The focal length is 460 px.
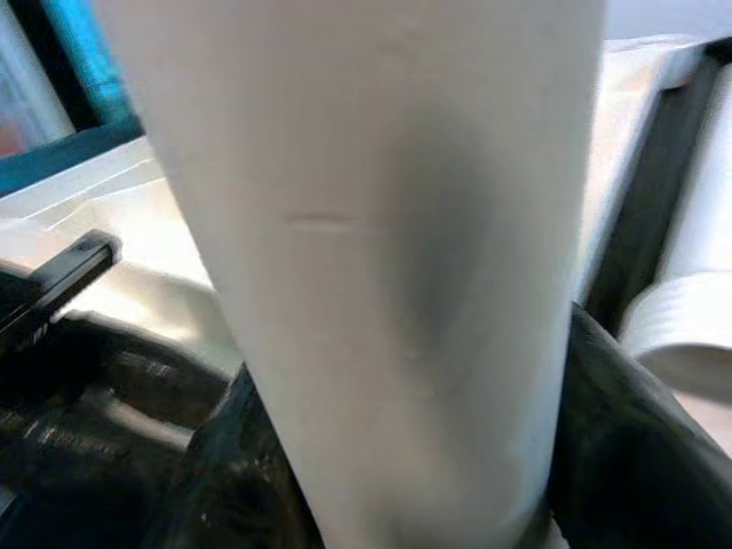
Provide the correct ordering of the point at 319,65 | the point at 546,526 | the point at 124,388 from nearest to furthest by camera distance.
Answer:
the point at 319,65, the point at 546,526, the point at 124,388

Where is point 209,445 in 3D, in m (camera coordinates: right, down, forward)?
(-0.019, 0.022, 0.058)

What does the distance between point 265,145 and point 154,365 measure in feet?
0.383

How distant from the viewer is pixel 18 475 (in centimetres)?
10.8

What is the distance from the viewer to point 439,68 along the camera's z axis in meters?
0.042

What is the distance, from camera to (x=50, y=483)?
0.107 metres

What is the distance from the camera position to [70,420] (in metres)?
0.112

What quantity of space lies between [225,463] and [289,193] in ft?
0.109

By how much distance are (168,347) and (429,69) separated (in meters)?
0.133

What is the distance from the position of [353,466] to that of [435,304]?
0.022 metres

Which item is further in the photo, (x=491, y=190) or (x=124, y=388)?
(x=124, y=388)

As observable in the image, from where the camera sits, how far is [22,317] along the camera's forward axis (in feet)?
0.400

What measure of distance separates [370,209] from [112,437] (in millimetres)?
101

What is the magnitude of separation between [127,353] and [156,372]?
0.011 m

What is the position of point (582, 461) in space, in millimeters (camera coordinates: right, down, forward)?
(28, 25, 59)

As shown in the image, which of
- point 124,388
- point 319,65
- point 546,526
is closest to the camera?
point 319,65

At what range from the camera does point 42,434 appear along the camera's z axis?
0.355 feet

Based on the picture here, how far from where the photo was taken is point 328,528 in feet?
0.200

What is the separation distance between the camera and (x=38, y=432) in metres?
0.108

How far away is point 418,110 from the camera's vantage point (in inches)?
1.73

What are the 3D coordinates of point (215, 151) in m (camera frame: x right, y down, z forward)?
(-0.015, -0.012, 0.048)

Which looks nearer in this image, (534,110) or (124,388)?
(534,110)
